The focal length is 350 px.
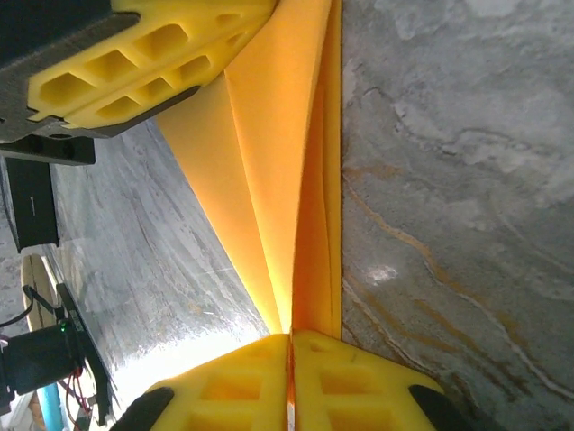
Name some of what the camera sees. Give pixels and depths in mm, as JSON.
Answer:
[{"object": "folded layers", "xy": [301, 180], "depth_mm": 87}]

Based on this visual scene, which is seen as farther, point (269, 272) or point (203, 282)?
point (203, 282)

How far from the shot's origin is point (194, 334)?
15.8 centimetres

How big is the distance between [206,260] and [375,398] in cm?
9.2

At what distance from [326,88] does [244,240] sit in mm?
55

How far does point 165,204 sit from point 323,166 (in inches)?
4.05

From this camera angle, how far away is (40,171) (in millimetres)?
415

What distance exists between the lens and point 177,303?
0.554 ft

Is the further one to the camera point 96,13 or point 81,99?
point 81,99

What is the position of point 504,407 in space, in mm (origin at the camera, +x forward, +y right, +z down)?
(60, 37, 33)

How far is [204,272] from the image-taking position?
142mm

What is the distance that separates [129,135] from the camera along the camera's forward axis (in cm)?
18.7

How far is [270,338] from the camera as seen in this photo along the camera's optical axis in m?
0.086

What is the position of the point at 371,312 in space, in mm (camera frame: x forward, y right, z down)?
(79, 19, 22)

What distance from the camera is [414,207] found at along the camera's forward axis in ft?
0.221

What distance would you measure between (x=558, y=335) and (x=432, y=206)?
27 mm

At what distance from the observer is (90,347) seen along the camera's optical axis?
36.9cm

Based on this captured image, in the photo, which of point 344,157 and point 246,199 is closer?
point 344,157
